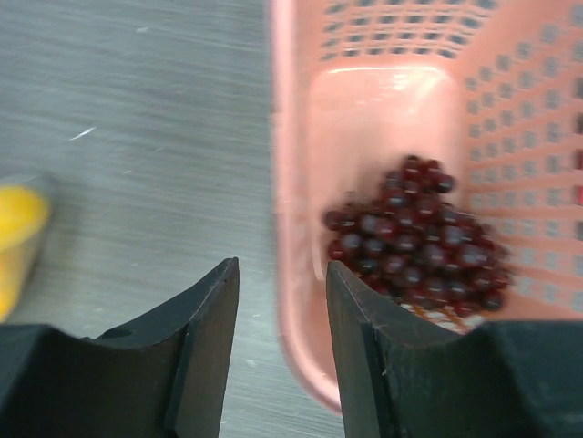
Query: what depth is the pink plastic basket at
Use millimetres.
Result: About 303 millimeters
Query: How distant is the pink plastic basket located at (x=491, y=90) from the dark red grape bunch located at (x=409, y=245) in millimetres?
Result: About 153 millimeters
